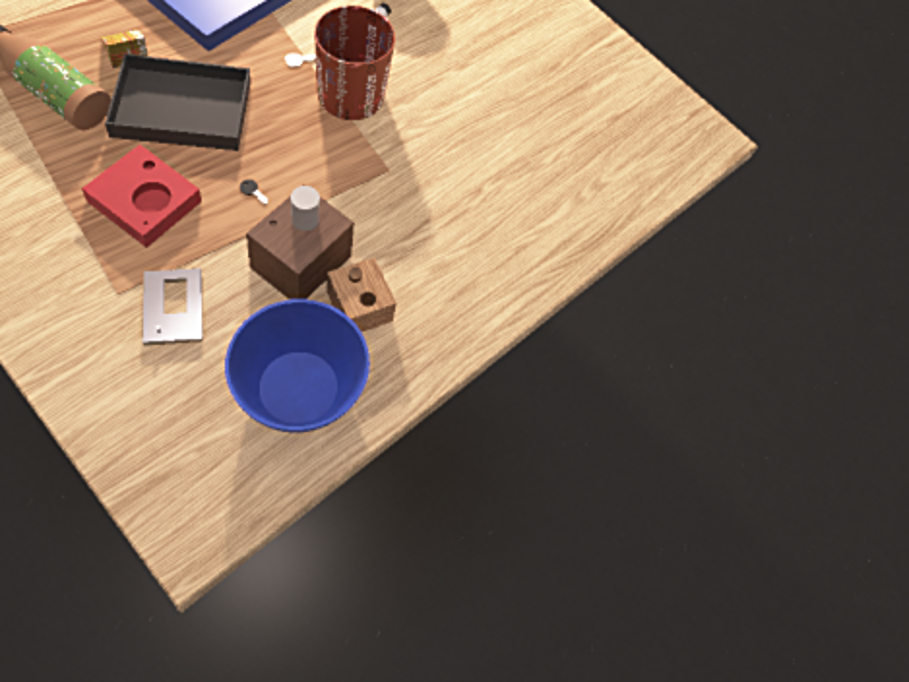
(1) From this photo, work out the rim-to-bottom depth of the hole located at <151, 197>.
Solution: 16 mm
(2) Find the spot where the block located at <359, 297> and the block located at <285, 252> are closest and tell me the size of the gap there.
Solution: 10 mm
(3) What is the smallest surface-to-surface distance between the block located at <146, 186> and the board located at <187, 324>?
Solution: 34 mm
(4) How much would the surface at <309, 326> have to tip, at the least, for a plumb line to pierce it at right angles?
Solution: 66°
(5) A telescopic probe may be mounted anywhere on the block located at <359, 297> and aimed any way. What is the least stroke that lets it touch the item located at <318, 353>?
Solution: 12 mm
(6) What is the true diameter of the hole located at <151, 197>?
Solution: 42 mm
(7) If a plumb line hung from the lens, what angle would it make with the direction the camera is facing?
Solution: 27°
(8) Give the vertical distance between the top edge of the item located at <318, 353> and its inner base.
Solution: 65 mm
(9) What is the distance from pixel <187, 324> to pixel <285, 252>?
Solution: 131 mm
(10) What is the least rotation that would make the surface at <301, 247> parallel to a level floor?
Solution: 0°
